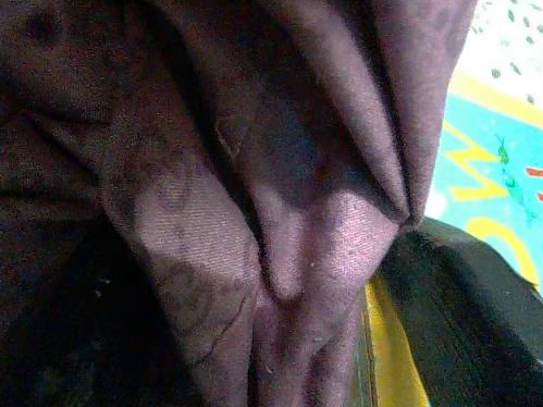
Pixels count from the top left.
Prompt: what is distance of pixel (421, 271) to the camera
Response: Pixel (421, 271) is at a depth of 8.2 cm.

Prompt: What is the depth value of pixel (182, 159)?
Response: From the viewpoint of this photo, pixel (182, 159) is 6.8 cm away.

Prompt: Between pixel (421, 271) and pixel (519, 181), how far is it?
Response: Straight-line distance, pixel (519, 181) to pixel (421, 271): 6.9 cm.

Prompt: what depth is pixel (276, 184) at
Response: The camera's distance to pixel (276, 184) comes out to 7.1 cm.

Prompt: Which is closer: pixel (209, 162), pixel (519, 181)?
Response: For pixel (209, 162) versus pixel (519, 181), closer to the camera is pixel (209, 162).

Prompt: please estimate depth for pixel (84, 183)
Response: From the lens, pixel (84, 183) is about 8.3 cm away.

